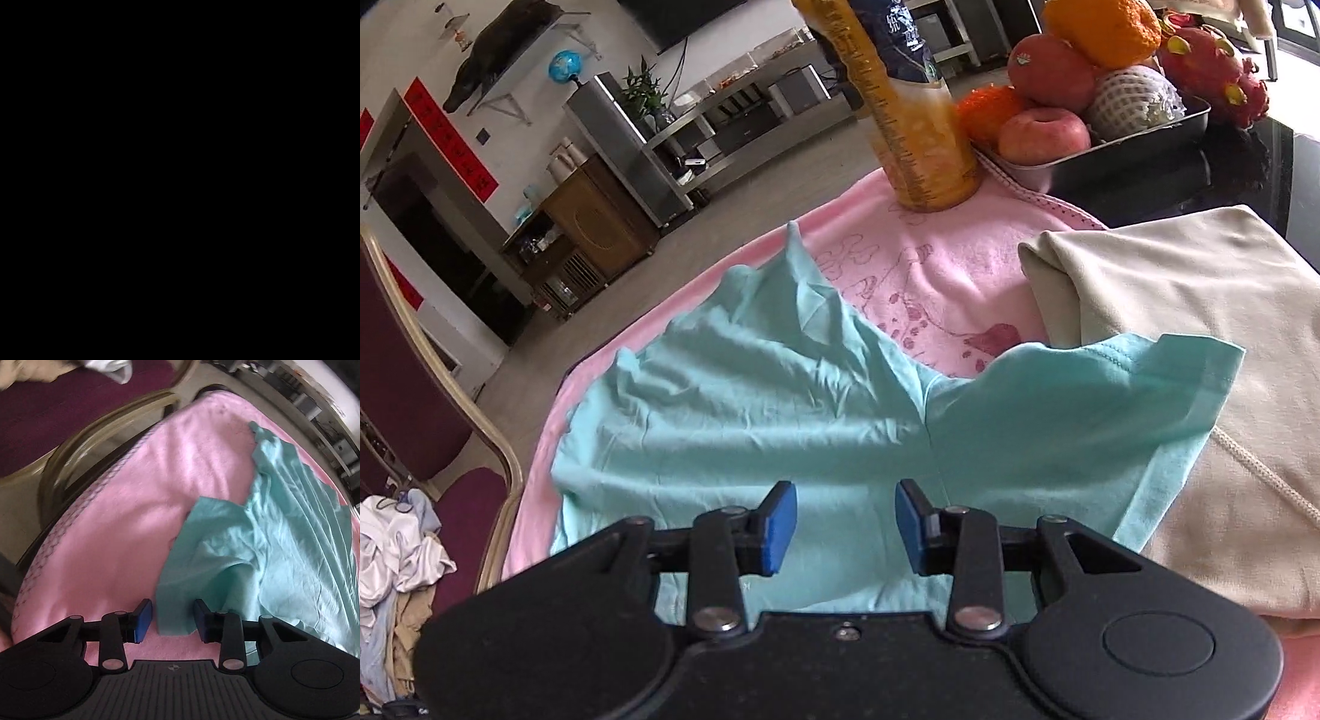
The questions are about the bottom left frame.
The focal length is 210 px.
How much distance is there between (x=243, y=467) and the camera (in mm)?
276

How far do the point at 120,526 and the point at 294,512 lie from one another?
0.251 m

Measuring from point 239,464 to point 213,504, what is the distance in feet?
0.371

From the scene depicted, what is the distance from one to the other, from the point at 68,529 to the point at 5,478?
0.271 feet

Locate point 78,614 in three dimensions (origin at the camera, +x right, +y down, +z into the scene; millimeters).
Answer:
(-74, 53, 131)

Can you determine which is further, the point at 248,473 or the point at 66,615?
the point at 248,473

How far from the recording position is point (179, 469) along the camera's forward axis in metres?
0.224

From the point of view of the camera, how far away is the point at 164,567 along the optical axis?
0.168 m

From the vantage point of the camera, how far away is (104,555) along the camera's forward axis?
157mm

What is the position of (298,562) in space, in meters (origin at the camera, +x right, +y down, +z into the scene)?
(0.164, 0.028, 0.251)

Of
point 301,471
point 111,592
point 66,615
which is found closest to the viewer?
point 66,615

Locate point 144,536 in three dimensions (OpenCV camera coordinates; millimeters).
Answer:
(-31, -3, 178)

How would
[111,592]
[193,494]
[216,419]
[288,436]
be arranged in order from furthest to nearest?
[288,436] > [216,419] > [193,494] > [111,592]

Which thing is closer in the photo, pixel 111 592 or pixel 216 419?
pixel 111 592

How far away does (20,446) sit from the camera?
0.119 metres

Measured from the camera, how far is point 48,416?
13.0 cm

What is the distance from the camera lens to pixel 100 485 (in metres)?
0.178

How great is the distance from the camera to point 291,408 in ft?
5.006

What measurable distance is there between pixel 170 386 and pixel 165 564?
31.1 centimetres

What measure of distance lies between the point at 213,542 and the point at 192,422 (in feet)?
0.651

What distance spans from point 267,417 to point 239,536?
41.1 cm

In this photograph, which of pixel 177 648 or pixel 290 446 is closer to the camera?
pixel 177 648

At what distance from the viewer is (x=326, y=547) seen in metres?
0.303
